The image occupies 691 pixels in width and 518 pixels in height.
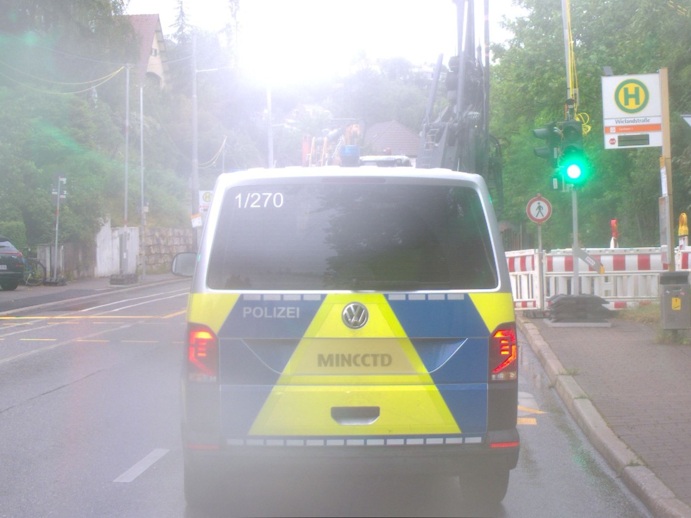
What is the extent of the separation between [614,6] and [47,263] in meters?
16.5

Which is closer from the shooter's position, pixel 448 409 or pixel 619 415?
pixel 448 409

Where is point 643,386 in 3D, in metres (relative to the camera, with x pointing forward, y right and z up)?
(13.92, 2.80, -1.20)

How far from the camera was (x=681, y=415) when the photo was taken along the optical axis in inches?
464

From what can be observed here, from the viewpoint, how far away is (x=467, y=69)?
188 ft

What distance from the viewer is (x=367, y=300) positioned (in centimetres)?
754

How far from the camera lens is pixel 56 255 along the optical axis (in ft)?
132

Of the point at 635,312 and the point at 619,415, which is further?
the point at 635,312

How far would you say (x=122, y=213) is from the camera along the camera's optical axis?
157 feet

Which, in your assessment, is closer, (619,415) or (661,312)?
(619,415)

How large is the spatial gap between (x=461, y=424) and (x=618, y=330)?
1364 centimetres

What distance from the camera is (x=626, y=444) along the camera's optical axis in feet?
35.0

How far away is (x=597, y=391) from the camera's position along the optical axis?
13.6 meters

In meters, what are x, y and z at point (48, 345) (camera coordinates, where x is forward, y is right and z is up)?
(19.43, -3.90, -1.13)

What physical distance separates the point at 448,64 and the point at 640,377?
43006mm

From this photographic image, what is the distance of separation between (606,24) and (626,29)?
0.55 m

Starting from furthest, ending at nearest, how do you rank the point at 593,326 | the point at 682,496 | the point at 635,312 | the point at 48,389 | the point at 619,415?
the point at 635,312, the point at 593,326, the point at 48,389, the point at 619,415, the point at 682,496

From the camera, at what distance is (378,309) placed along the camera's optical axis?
24.8 feet

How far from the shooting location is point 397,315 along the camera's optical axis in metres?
7.57

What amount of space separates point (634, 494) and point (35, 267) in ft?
94.8

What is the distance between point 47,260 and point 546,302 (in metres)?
19.0

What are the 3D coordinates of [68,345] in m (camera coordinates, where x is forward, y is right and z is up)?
(19.51, -3.65, -1.13)

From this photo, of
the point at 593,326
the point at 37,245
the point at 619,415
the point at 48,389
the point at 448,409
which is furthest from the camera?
the point at 37,245
